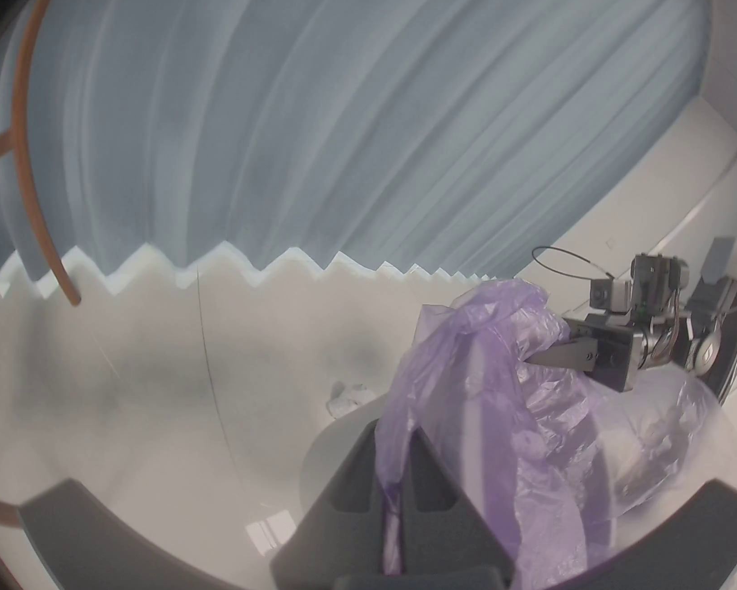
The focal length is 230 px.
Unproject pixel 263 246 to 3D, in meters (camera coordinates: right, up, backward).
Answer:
(-0.261, 0.118, -0.546)

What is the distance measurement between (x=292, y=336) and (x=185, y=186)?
403 millimetres

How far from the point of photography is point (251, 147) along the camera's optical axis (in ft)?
1.277

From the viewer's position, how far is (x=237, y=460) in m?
0.341

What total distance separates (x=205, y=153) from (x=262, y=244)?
259mm

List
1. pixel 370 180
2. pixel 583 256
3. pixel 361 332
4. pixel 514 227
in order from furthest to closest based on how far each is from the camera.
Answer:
pixel 583 256 > pixel 514 227 > pixel 361 332 > pixel 370 180

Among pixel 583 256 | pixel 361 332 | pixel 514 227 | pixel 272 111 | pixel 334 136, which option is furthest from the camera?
pixel 583 256

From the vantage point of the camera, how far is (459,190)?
27.46 inches

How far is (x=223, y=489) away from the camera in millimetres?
296

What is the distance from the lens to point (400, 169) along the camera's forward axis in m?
0.584

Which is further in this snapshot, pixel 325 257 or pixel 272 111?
pixel 325 257

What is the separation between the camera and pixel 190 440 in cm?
31.9

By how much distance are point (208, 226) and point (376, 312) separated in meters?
0.552

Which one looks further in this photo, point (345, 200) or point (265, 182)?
point (345, 200)

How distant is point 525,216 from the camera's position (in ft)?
3.250

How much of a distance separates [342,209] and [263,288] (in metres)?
0.298

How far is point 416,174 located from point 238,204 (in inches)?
18.22

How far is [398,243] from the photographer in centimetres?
79.5

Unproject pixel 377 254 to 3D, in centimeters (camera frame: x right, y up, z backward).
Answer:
(3.2, 14.3, -80.8)

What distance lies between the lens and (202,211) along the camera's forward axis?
406 mm

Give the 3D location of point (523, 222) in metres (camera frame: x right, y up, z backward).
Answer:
(0.802, 0.386, -1.031)

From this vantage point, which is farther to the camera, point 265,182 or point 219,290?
point 219,290

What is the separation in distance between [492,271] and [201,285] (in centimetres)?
161.3
